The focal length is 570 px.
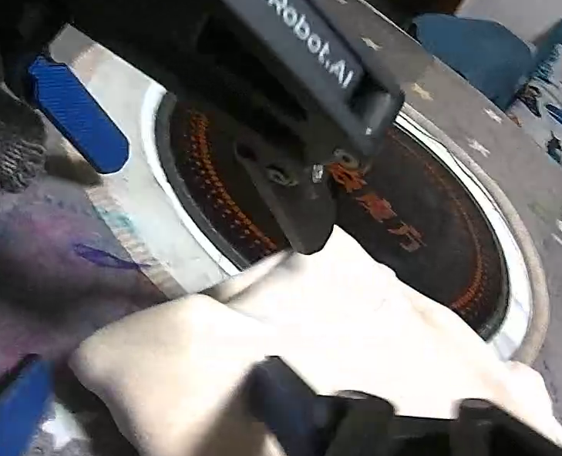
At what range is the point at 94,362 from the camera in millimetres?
142

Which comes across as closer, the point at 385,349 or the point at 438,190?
the point at 385,349

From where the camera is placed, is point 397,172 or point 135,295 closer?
point 135,295

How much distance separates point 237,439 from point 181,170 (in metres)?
0.165

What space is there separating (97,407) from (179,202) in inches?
4.48

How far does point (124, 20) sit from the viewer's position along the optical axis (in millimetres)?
107

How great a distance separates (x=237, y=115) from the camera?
0.127 metres

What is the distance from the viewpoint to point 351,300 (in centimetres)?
22.2

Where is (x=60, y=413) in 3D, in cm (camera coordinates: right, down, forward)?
(-6.4, 5.6, 15.5)

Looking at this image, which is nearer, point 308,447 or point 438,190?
point 308,447

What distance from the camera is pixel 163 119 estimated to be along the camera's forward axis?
0.297 m

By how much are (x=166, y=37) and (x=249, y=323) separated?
8.6 cm

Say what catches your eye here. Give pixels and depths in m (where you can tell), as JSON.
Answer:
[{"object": "garment", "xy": [308, 335]}, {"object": "hob", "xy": [385, 219], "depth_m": 0.322}]

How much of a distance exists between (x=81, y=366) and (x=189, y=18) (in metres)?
0.099

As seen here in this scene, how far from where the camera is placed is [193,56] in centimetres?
11.1

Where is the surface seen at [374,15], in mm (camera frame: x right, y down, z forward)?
(117, -244, 631)

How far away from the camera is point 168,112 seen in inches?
11.97

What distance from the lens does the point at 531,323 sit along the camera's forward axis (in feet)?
1.039
